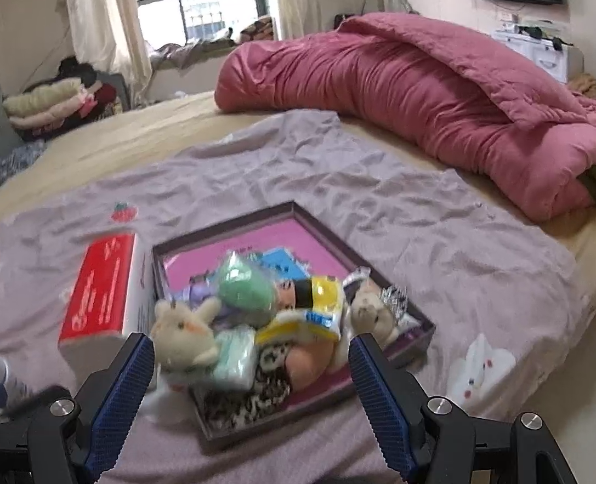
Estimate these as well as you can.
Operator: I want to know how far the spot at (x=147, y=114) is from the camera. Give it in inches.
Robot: Around 58.0 inches.
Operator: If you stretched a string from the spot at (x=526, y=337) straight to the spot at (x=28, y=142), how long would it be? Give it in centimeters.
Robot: Roughly 227.6 centimeters.
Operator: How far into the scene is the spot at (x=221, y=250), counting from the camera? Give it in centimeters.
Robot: Approximately 46.5 centimeters.
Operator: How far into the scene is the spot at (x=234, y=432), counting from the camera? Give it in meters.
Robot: It's 0.224 meters away.
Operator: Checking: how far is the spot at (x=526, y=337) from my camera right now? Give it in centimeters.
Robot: Roughly 30.8 centimeters.
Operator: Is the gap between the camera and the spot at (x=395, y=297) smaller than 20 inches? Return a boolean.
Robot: true
